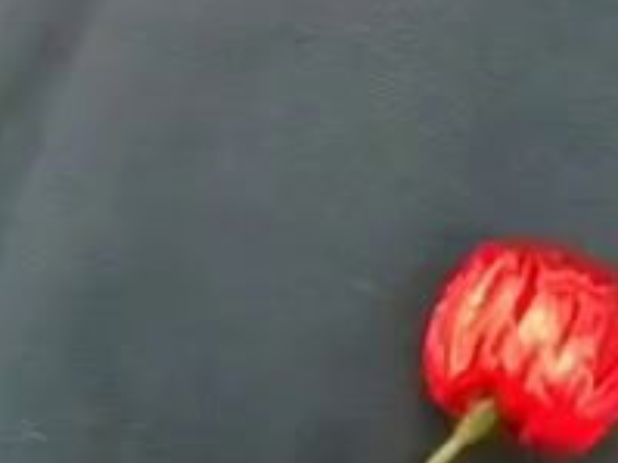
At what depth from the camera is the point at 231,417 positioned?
10.6 centimetres

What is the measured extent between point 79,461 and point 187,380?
15 millimetres

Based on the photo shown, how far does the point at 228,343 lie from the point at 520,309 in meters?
0.031

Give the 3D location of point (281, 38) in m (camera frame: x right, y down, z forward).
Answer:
(-0.003, -0.021, 0.113)

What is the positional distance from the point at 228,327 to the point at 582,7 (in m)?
0.051

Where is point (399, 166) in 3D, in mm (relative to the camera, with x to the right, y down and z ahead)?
(9, -7, 110)

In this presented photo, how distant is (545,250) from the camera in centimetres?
10.4

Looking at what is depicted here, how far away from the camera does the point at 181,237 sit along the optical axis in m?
0.110

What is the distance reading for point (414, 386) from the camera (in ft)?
0.346

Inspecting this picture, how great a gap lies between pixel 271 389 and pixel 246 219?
0.019m

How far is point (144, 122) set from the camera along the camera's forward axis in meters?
0.112

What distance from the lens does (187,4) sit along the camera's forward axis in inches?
4.49

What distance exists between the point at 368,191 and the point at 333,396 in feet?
0.073

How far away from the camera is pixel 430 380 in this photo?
103 mm

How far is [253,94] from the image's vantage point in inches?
4.41

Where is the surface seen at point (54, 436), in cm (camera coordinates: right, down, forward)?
(-2.8, 2.2, 10.7)

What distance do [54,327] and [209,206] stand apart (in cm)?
2.1

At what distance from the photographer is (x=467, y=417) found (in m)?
0.101
